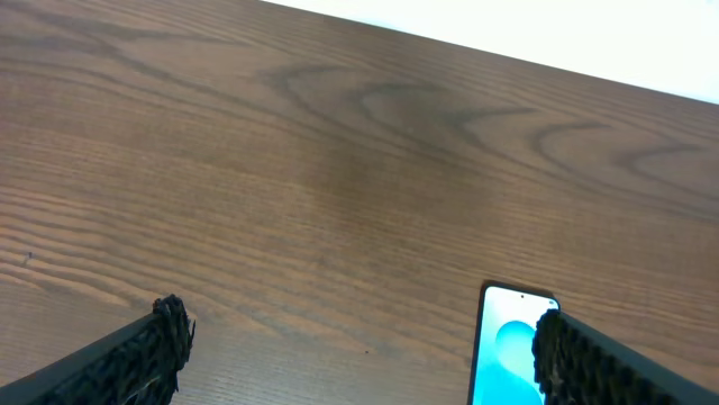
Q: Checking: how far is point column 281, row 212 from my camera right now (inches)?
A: 13.9 in.
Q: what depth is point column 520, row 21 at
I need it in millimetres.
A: 388 mm.
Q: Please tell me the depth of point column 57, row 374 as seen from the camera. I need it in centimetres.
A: 6.2 cm.
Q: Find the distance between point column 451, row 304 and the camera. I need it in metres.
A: 0.343 m.
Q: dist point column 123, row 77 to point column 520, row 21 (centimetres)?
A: 42.5 cm.
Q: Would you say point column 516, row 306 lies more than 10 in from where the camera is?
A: Yes.
